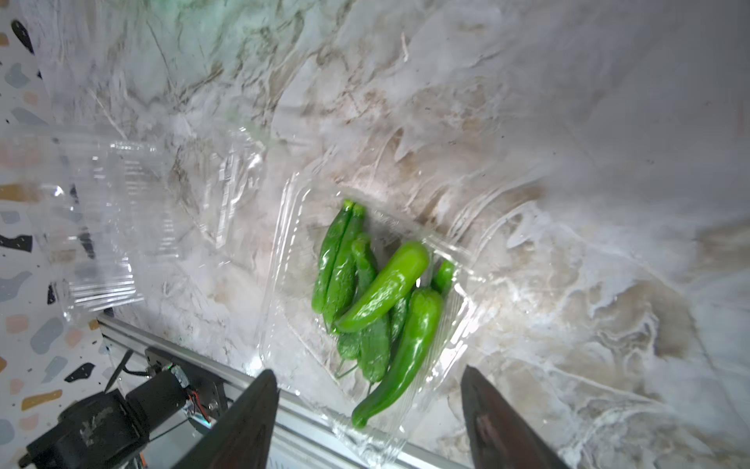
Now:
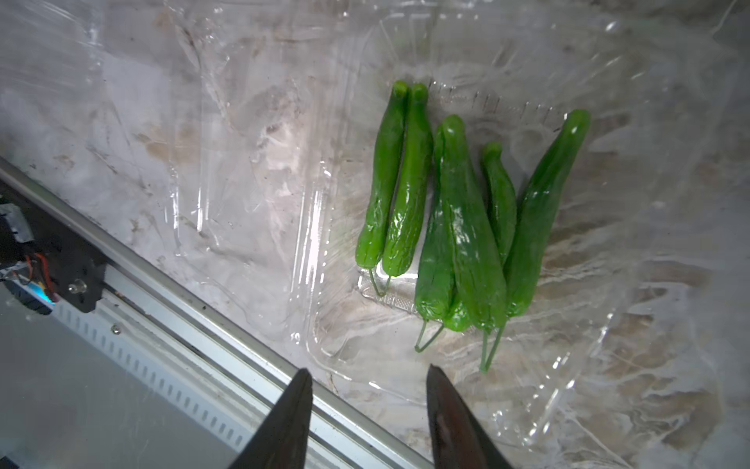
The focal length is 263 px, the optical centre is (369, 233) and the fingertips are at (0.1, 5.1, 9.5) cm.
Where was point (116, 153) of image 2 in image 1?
[205, 310]
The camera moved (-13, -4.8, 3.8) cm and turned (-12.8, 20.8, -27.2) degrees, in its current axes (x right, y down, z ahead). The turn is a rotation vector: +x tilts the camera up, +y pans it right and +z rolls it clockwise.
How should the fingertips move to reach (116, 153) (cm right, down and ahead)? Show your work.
Same point in image 1: (205, 310)
Lens distortion: small
Without the rotation = (205, 310) rotated by (12.8, -20.8, 27.2) degrees = (17, 125)
Parallax in x = 17 − 116 = -99 px
Pixels from centre = 17 − 369 = -352 px
Depth = (focal length × move right − pixels from centre × move ahead) ÷ parallax = (263 × (-13) − (-352) × 3.8) ÷ (-99) = (-3419 − (-1337.6)) ÷ (-99) = -2081.4 ÷ (-99) = 21.0 cm
Right of the camera ≈ -20.2 cm
Down from the camera ≈ -5.9 cm
From the fingertips = (right, down, depth) − fingertips = (-20.2, -5.9, 21.0) − (0.1, 5.1, 9.5) = (-20.3, -11.0, 11.5) cm
Is that point where the fingertips would close? no
